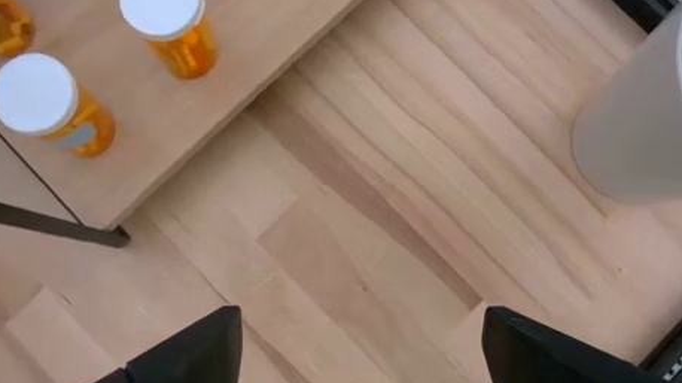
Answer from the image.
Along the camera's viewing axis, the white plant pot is 286 mm out.
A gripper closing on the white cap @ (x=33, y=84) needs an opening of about 47 mm.
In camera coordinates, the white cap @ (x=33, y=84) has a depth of 264 mm.
